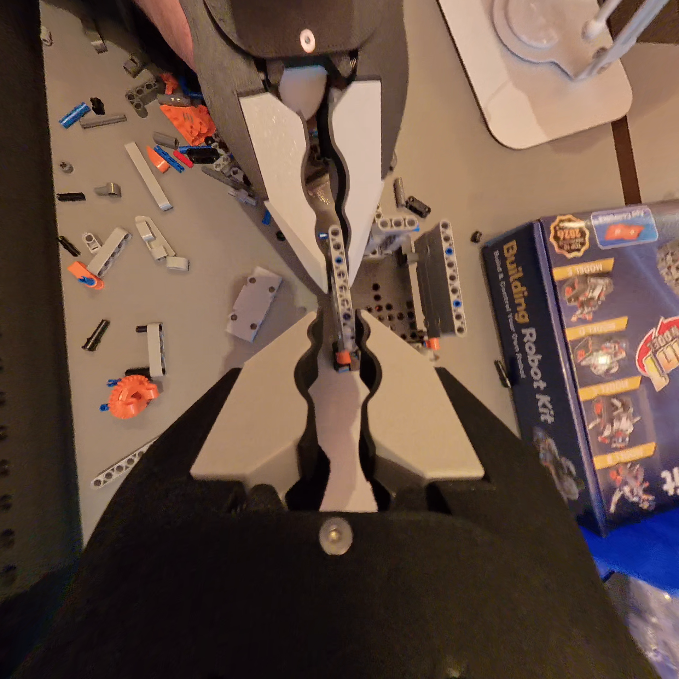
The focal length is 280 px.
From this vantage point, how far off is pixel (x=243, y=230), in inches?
9.0 inches.
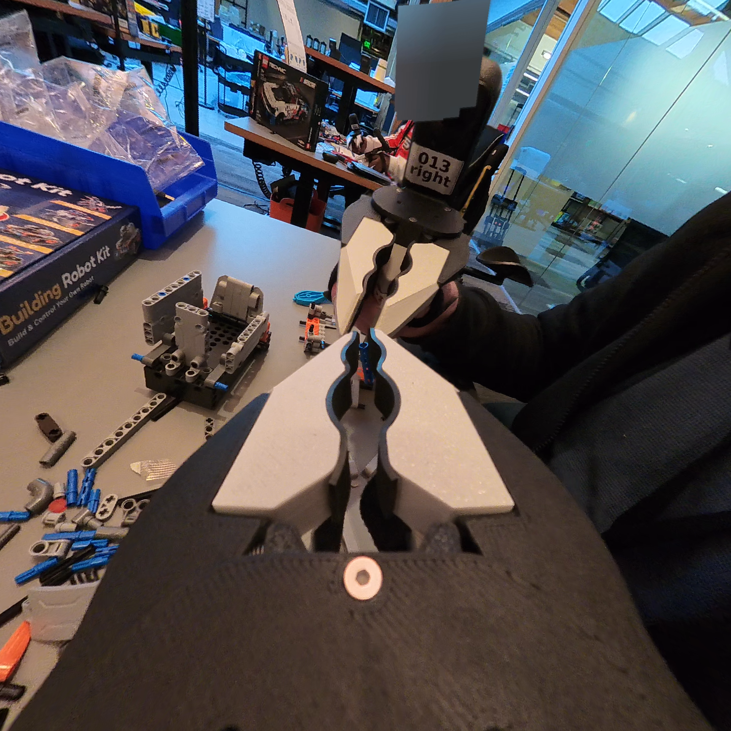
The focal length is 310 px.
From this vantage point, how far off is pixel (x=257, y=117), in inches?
60.9 inches.
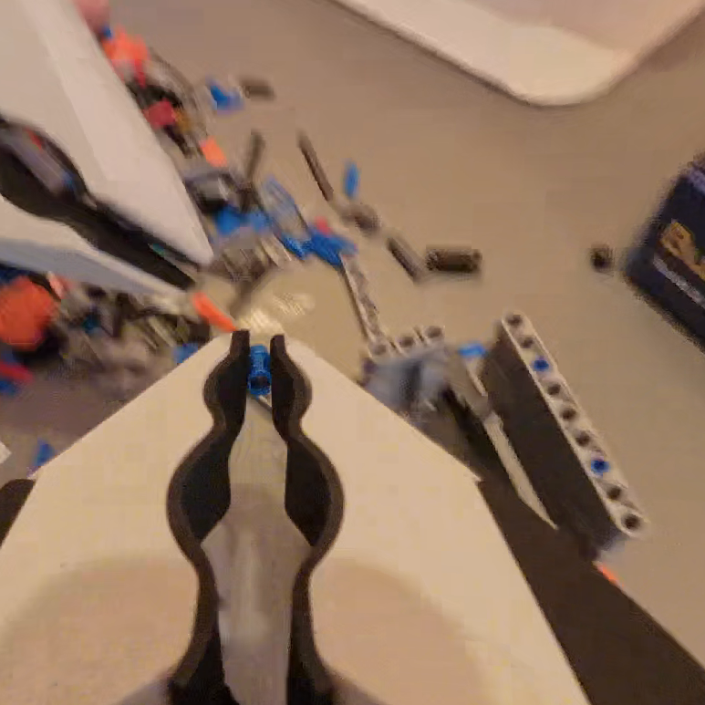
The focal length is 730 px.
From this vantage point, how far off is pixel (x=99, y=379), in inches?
11.7 inches.
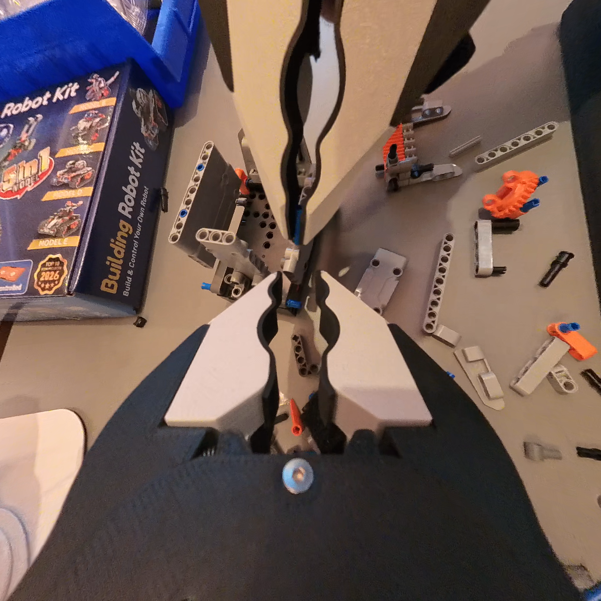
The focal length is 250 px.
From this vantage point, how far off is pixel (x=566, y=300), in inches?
6.1 inches.
